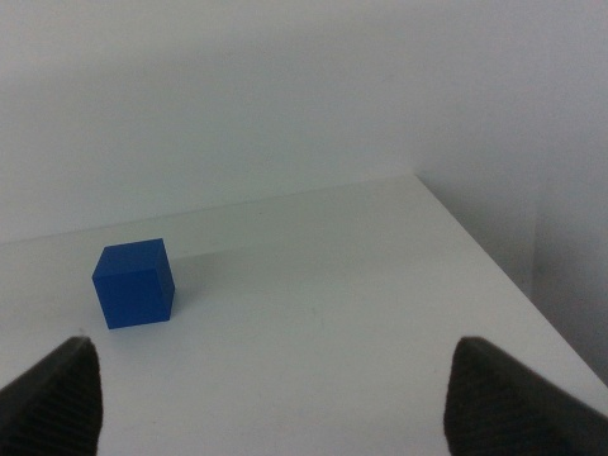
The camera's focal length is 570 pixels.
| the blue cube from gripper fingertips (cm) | 33.8 |
